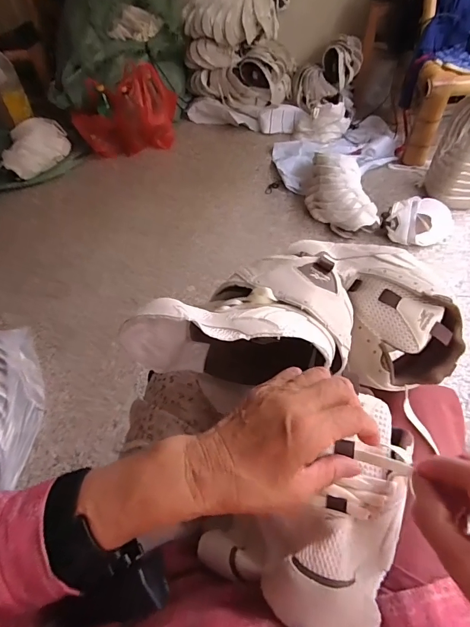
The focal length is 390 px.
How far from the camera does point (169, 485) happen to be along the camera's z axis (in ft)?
0.799

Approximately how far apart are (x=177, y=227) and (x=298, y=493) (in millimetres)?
1267

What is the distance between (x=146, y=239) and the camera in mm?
1391

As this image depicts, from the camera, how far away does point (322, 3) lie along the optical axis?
1730 mm

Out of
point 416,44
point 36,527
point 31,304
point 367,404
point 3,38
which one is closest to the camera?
point 36,527

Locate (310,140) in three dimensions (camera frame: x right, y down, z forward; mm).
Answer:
(314, -717, 1610)

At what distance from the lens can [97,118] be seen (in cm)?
154.7

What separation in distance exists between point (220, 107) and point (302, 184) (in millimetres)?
589

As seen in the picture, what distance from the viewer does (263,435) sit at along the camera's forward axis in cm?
25.2

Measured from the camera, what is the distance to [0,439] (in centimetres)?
74.2

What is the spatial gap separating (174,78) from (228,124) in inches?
12.46

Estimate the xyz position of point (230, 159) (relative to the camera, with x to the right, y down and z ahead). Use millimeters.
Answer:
(-19, -648, 1634)

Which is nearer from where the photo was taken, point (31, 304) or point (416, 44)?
point (31, 304)

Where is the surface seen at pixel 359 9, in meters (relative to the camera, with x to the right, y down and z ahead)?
(0.538, -1.313, 1.680)

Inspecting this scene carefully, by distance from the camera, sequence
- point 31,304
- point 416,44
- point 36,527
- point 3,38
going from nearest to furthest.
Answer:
point 36,527 → point 31,304 → point 416,44 → point 3,38

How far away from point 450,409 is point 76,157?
158.7cm

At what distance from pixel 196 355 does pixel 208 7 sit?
1742 millimetres

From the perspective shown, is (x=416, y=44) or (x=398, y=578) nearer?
(x=398, y=578)

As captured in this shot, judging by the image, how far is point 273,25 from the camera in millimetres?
1657

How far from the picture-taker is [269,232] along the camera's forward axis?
133.2 cm

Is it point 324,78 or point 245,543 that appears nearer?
point 245,543

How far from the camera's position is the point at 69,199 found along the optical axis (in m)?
1.472

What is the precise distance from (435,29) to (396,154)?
0.422 meters
